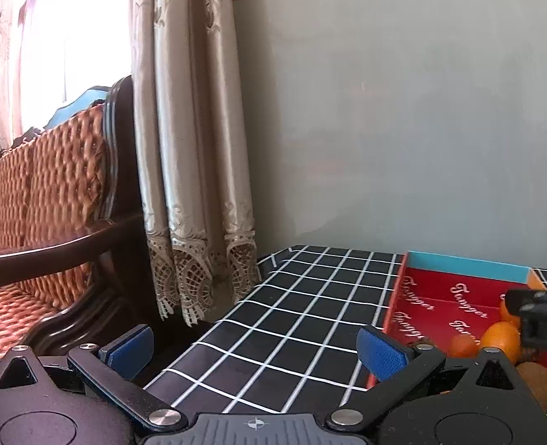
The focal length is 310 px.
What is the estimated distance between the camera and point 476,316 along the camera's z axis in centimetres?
28.1

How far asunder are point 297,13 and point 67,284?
79.1 centimetres

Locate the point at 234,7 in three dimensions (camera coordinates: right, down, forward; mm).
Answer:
(-75, -465, 545)

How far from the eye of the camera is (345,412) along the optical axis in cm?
5.9

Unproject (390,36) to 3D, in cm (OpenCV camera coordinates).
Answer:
(20.6, -32.9, 44.4)

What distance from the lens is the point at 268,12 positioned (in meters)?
0.52

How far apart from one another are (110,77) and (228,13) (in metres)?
0.59

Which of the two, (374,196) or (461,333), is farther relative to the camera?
(374,196)

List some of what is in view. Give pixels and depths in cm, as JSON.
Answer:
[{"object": "checked tabletop", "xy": [298, 299], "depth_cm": 36.0}, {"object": "tray", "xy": [464, 262], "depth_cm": 30.7}]

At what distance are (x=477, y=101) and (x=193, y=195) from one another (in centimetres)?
51.6

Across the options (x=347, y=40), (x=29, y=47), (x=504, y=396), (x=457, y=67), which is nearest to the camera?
(x=504, y=396)

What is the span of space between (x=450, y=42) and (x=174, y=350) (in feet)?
2.61

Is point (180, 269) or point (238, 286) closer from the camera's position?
point (180, 269)

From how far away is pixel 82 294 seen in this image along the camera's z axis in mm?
542

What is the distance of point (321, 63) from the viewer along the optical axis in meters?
0.51

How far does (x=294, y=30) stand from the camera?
510mm

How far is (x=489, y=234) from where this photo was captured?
0.44 m

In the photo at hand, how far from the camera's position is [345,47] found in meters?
0.48
